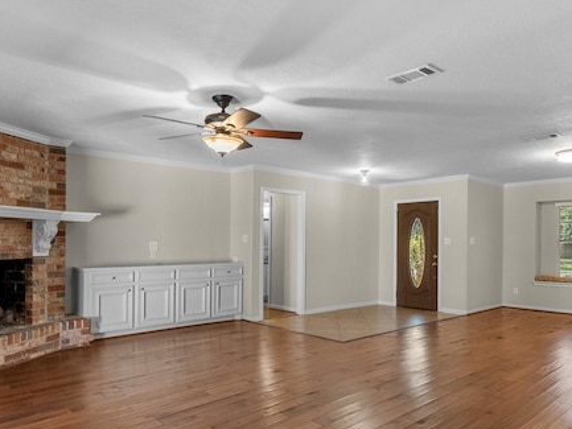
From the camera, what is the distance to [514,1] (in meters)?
2.19

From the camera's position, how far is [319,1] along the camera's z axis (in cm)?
223

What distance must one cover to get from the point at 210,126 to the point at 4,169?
2.42 m

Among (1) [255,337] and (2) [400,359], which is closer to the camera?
(2) [400,359]

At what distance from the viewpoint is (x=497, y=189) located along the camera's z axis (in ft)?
26.8

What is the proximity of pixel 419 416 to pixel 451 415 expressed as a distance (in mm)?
228

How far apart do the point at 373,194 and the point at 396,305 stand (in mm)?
2119

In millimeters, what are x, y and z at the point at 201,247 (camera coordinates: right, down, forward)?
(-1231, 495, 6661)

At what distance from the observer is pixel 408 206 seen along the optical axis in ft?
27.2

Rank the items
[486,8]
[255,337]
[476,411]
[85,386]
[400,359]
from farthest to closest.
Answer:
[255,337]
[400,359]
[85,386]
[476,411]
[486,8]

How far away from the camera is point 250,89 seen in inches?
135

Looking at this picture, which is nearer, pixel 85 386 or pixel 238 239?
pixel 85 386

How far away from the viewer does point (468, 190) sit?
7.38 meters

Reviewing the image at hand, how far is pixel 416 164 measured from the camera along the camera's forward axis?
643 centimetres

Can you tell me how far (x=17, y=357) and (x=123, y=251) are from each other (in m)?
1.85

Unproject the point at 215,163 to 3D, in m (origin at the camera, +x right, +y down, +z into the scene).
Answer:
(-0.99, -0.72, 6.54)

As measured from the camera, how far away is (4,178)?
4.63 m

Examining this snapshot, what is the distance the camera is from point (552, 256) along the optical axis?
25.9 ft

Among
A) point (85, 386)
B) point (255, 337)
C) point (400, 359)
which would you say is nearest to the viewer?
point (85, 386)

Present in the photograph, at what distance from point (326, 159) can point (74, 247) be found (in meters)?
3.35

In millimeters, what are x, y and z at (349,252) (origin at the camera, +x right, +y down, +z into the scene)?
(1146, 698, 8061)

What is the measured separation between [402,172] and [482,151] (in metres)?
1.73

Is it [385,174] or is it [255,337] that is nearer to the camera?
[255,337]
